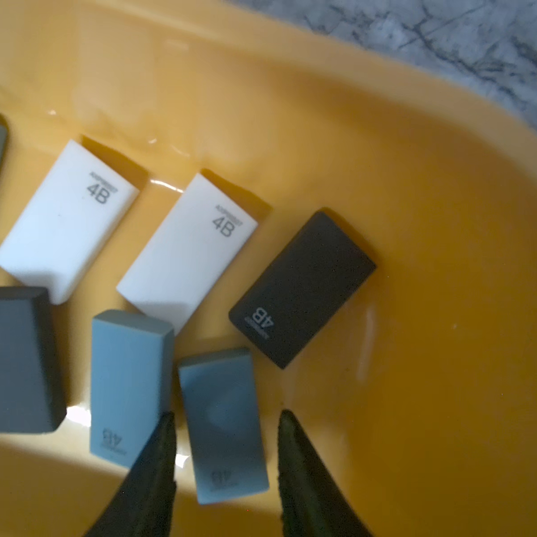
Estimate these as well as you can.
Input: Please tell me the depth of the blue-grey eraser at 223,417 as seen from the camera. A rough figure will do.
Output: 10 cm
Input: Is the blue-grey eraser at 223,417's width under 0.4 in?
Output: no
